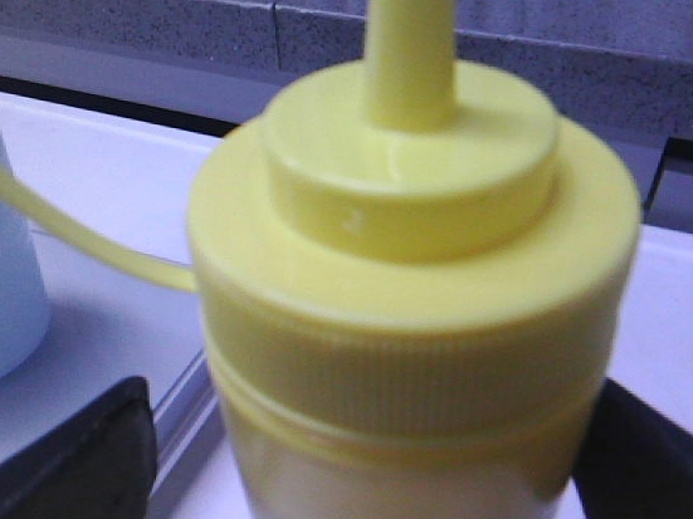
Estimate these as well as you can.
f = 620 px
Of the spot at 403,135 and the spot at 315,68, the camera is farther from the spot at 315,68.
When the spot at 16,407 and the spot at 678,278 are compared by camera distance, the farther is the spot at 678,278.
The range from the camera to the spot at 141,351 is 23 cm.
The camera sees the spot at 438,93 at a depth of 7 cm.
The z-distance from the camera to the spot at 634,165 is 34 cm.
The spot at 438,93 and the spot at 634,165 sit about 30 cm from each other.
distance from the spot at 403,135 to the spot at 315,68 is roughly 31 cm
